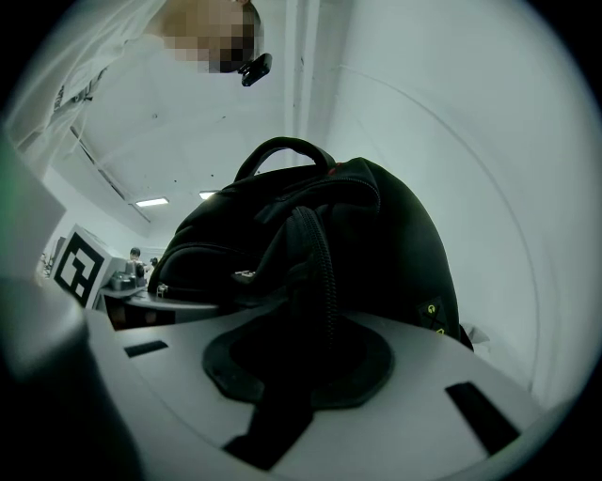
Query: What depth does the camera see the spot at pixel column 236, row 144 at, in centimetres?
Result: 206 centimetres.
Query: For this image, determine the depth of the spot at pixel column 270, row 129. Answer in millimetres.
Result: 1880 millimetres.
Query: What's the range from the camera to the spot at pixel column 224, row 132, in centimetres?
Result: 183 centimetres.
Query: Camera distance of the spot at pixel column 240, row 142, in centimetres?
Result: 203 centimetres.
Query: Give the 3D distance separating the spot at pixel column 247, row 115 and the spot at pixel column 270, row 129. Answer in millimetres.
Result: 407 millimetres.
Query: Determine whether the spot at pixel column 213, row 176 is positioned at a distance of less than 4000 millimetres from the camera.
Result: Yes.
